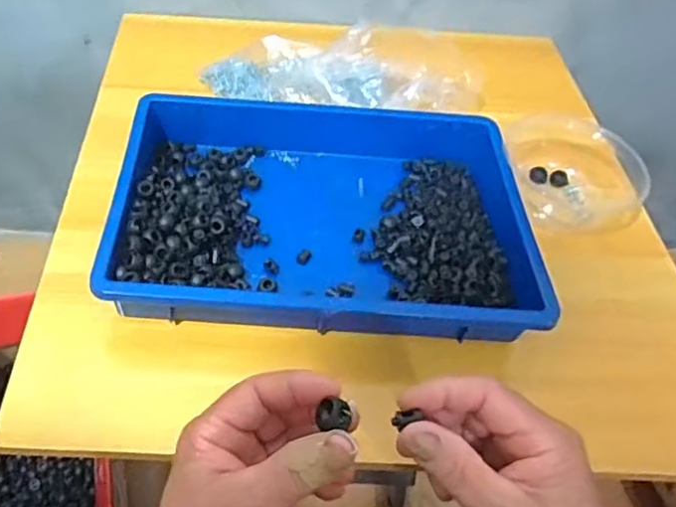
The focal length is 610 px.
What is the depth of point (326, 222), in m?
0.547
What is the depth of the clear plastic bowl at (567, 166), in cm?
65.0
